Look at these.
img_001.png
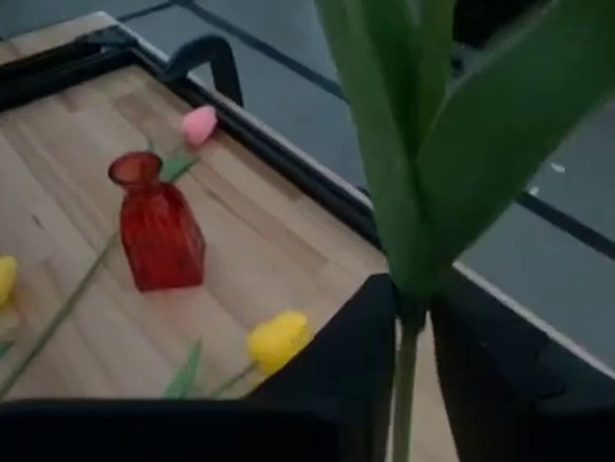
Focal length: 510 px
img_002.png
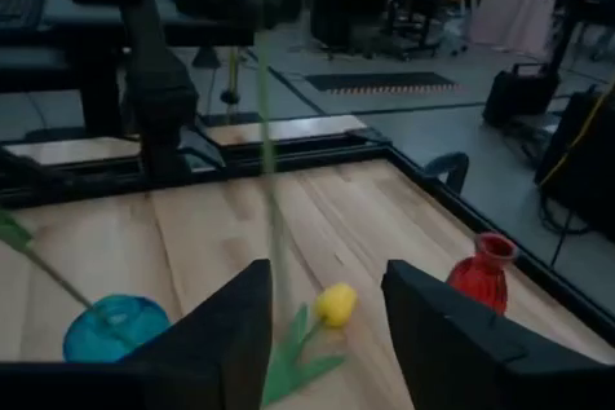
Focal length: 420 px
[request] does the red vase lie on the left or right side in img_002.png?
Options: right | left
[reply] right
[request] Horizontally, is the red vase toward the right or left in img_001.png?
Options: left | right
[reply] left
